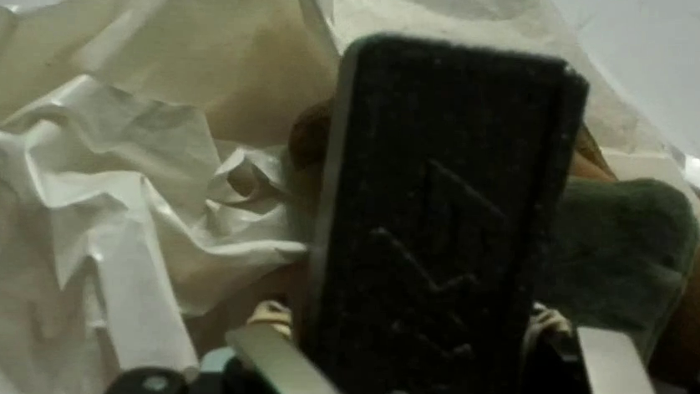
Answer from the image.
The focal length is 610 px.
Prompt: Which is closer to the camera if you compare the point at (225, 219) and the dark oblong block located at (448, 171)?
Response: The dark oblong block located at (448, 171).

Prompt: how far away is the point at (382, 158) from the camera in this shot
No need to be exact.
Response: 13 cm.

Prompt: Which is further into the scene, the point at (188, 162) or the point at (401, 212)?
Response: The point at (188, 162).

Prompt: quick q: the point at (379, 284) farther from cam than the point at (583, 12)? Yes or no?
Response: No.

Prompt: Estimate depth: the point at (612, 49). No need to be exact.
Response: 26 cm.

